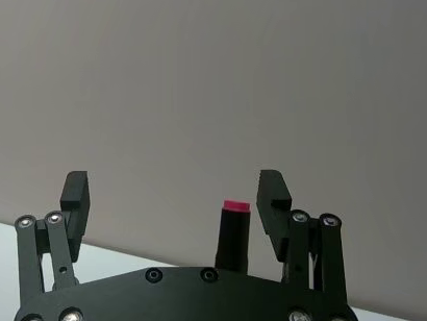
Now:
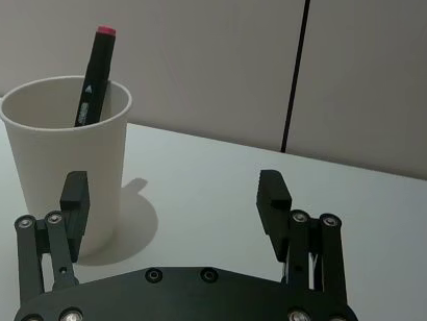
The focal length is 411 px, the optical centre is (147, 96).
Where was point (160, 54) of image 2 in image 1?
[308, 201]
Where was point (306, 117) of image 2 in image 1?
out of view
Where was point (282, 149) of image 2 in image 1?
out of view
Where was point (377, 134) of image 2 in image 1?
out of view
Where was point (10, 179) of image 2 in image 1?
out of view
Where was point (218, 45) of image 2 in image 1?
[391, 186]
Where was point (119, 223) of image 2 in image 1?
out of view
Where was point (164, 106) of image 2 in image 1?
hidden
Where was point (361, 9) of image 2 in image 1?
out of view
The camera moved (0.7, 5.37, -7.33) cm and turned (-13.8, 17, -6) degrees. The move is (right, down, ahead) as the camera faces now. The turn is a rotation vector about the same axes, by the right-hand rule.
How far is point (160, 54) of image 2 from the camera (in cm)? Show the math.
Same point in image 1: (308, 201)
Lens distortion: small
Without the rotation = (308, 201) rotated by (13.8, -17, 6) degrees = (170, 105)
Shift in y = 105 - 54 = 51 px
Pixels from centre = 105 - 96 = 9 px
Depth = (focal length × move down - pixels from centre × move ahead) / shift = (411 × 5.37 - 9 × (-7.33)) / 51 = (2207.07 - (-65.97)) / 51 = 2273.04 / 51 = 44.6 cm
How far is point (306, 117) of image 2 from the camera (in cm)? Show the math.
Same point in image 1: out of view, so can't triangulate
Estimated depth ≈ 41.6 cm
